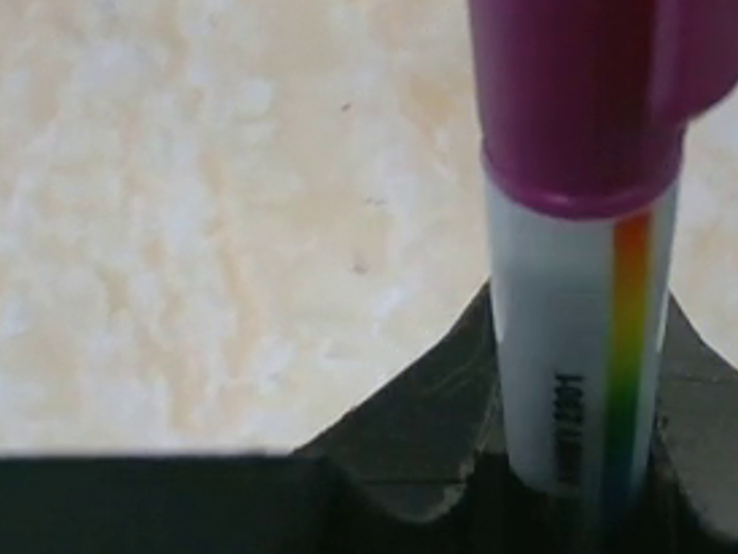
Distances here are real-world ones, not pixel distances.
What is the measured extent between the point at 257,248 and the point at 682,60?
1.119ft

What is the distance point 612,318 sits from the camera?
6.5 centimetres

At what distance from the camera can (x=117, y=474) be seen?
0.037m

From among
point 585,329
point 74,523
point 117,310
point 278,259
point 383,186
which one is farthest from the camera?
point 117,310

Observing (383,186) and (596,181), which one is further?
(383,186)

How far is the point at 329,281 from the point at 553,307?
1.012 feet

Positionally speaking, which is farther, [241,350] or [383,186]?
[241,350]

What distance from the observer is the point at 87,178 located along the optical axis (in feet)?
1.390

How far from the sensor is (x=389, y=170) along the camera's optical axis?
353mm

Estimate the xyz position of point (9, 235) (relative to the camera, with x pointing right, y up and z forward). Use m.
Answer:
(-0.140, 0.018, 0.450)

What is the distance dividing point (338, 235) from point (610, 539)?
326mm

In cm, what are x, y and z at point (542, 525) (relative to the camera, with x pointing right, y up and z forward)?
(1.2, -1.6, 7.1)

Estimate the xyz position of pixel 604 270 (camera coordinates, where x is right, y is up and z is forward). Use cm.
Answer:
(1.4, 0.0, 6.1)

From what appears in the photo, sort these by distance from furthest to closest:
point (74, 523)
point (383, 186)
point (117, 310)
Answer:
point (117, 310), point (383, 186), point (74, 523)

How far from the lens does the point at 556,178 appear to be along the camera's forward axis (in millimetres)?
56

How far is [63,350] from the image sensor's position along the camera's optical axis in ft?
1.454

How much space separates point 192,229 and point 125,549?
37.0 cm

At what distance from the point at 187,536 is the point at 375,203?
32.4 cm

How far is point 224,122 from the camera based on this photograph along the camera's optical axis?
386mm

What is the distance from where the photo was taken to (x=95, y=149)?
16.53 inches

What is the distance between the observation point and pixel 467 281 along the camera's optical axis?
0.344 metres

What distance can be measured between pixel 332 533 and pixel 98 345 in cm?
41.1

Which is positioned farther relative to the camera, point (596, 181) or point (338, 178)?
point (338, 178)
